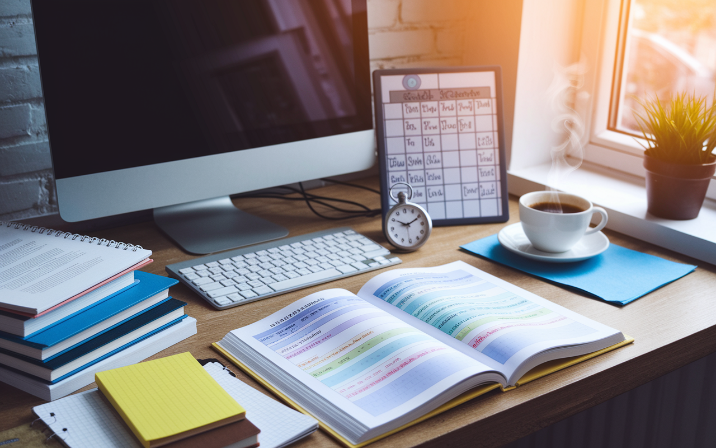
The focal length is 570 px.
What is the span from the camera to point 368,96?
119cm

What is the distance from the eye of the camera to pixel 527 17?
4.48 feet

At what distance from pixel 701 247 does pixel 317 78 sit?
77 centimetres

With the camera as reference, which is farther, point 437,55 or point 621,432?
point 437,55

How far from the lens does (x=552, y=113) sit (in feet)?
5.00

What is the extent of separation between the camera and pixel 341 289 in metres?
0.84

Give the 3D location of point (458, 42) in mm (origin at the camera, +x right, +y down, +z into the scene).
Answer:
(286, -514, 1601)

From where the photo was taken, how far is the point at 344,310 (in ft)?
2.53

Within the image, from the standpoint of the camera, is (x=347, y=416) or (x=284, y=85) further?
(x=284, y=85)

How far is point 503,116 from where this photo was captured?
1188 millimetres

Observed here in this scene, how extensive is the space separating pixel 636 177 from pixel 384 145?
0.67 meters

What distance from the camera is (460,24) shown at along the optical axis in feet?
5.20

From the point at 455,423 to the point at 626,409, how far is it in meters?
0.75

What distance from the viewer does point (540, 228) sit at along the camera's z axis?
0.98 meters

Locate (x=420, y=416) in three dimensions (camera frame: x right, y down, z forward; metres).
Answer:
(0.07, 0.20, 0.60)

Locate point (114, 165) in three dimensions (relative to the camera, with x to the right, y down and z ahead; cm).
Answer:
(-41, -10, 94)

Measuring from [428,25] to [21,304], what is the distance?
1.24m

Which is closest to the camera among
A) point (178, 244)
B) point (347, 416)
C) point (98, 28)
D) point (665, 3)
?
point (347, 416)

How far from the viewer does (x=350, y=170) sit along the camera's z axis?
1193mm

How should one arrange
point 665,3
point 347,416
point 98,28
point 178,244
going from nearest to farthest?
point 347,416, point 98,28, point 178,244, point 665,3

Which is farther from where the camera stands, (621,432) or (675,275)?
(621,432)

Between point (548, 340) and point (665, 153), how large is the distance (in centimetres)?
59

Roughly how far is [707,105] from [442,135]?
658mm
